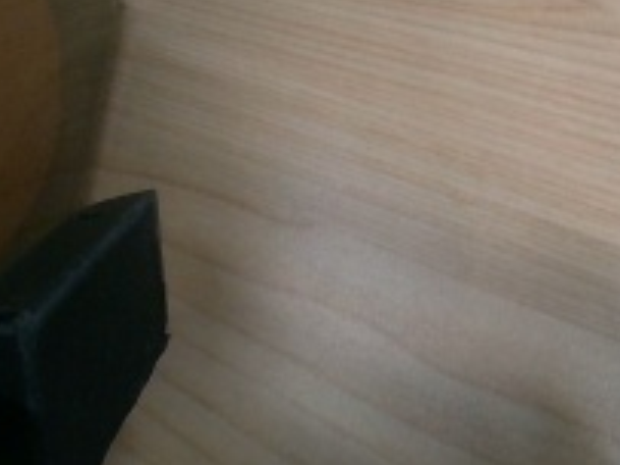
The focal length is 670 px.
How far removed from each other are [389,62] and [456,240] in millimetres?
56

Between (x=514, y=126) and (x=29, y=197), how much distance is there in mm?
117

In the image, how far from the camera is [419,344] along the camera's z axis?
0.130 metres

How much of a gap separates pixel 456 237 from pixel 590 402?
42 mm

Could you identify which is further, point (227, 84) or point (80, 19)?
point (80, 19)

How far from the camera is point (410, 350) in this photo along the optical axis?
5.09 inches

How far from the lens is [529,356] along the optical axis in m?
0.125

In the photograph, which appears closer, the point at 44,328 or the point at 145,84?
the point at 44,328

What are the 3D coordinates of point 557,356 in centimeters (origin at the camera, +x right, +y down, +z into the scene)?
(4.7, 2.3, 12.4)

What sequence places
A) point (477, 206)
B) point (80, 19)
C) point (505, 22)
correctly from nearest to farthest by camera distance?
point (477, 206), point (505, 22), point (80, 19)

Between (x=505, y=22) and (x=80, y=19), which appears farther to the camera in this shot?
(x=80, y=19)

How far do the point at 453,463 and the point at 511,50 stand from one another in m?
0.104

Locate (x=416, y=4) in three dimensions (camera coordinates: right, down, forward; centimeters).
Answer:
(3.0, -6.4, 18.1)

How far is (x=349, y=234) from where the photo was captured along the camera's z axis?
0.475 ft

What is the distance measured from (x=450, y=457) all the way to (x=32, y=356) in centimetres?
7.8

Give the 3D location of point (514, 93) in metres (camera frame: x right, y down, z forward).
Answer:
(0.051, -0.034, 0.160)

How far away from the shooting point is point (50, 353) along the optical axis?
2.71 inches

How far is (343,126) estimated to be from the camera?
0.528 feet

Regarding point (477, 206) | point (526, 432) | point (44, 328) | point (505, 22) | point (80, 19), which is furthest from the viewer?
point (80, 19)

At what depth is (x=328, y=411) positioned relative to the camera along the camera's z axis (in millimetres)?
125

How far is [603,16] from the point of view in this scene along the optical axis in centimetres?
17.0

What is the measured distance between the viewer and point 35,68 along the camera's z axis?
0.185m

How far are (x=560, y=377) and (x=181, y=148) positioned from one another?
0.100m
